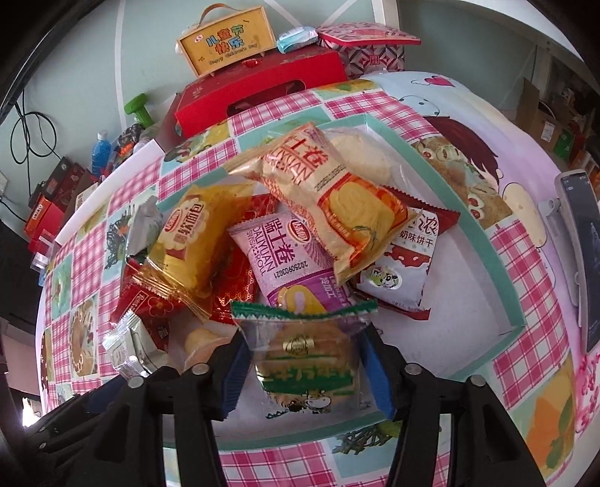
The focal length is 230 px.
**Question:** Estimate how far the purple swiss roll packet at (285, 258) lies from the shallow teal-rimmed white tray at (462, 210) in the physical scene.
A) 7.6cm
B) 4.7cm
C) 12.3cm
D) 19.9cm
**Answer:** C) 12.3cm

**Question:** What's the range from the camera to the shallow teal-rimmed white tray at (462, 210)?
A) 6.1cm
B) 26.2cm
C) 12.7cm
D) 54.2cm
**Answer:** C) 12.7cm

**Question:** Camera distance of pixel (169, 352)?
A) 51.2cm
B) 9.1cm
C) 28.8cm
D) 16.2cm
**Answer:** D) 16.2cm

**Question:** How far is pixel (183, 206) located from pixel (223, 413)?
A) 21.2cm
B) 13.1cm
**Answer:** B) 13.1cm

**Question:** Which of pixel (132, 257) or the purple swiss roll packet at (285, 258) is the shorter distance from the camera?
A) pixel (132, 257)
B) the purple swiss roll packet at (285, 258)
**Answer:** B) the purple swiss roll packet at (285, 258)

